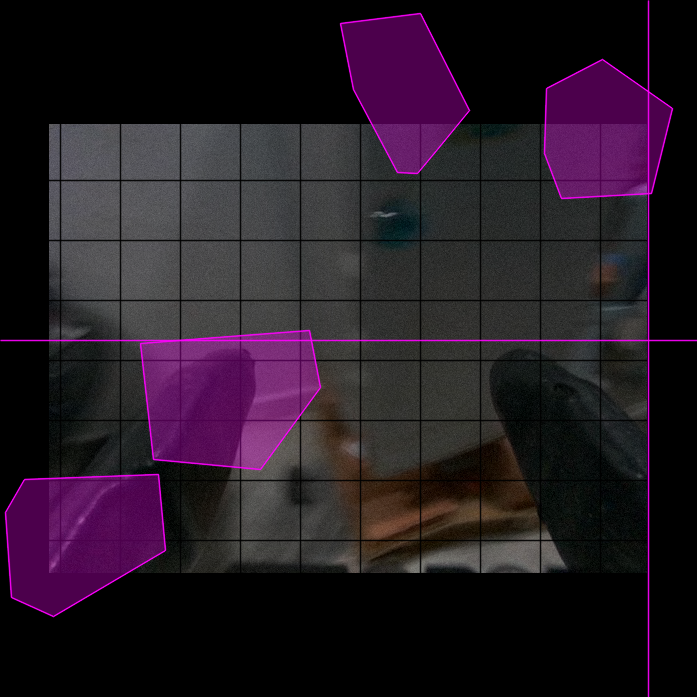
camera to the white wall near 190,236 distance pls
864 millimetres
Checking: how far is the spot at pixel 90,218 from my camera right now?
804 millimetres
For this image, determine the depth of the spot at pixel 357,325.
577 millimetres
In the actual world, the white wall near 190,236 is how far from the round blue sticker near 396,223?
586 millimetres
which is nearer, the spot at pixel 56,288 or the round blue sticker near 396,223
the round blue sticker near 396,223
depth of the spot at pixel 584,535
66 millimetres
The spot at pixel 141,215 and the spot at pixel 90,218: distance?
100 millimetres
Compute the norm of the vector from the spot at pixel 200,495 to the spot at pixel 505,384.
72 millimetres
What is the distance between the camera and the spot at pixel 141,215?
824 millimetres
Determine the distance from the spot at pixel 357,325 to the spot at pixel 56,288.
726 millimetres
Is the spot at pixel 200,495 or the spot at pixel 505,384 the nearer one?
the spot at pixel 200,495
